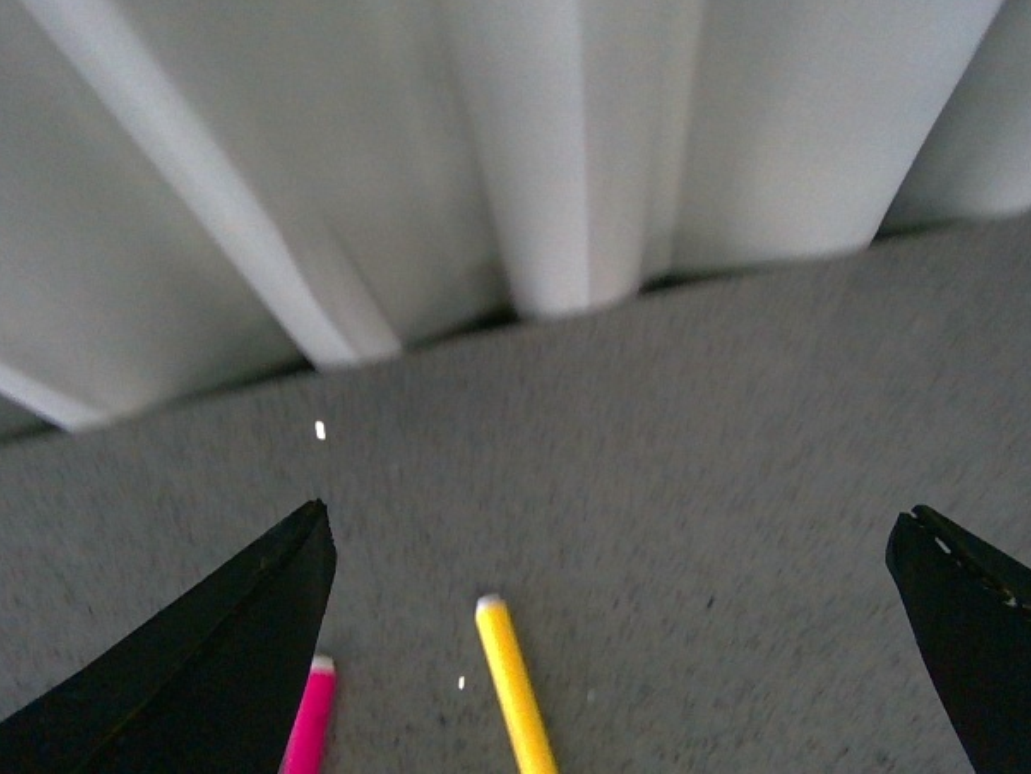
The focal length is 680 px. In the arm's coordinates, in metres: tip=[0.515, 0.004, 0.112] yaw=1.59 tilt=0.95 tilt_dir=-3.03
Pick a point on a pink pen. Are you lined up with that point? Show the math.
Pink pen: at (312, 721)
Where the gripper would land if lowered vertically: (617, 626)
Gap right in the image ≈ -0.132 m
Gap up in the image ≈ -0.040 m
Image right, in the arm's axes = (cos(yaw), sin(yaw)) = (cos(1.59), sin(1.59)) = (-0.019, 1.000)
Image up, in the arm's axes = (-sin(yaw), cos(yaw)) = (-1.000, -0.019)
Move = gap right × image right + gap up × image up = -0.132 × (-0.019, 1.000) + (-0.040) × (-1.000, -0.019) = (0.043, -0.131) m
Target = tip + move = (0.515, 0.004) + (0.043, -0.131) = (0.558, -0.127) m
Length of the move = √(0.043² + (-0.131)²) = 0.138 m
Lined up (within 0.02 m)? 0.138 ≥ 0.02, so no
